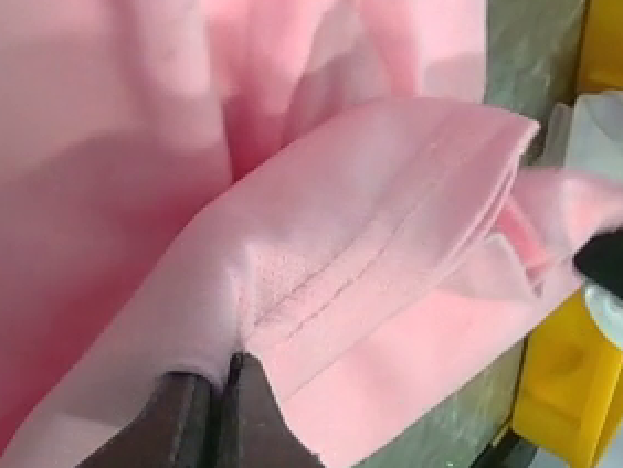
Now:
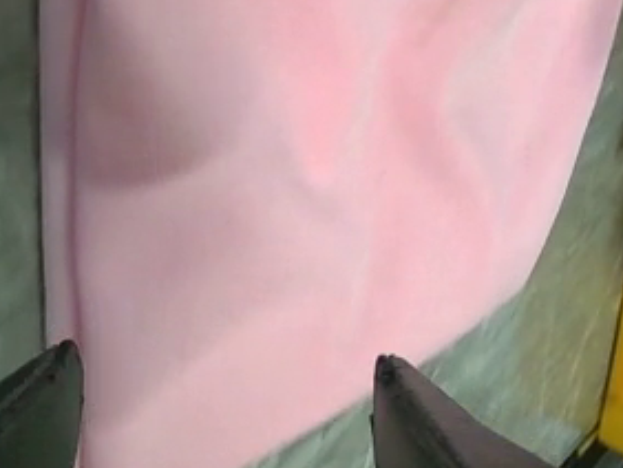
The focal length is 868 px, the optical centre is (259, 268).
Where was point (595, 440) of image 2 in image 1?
[508, 431]
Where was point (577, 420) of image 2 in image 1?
[491, 413]
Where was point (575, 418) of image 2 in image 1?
[489, 411]
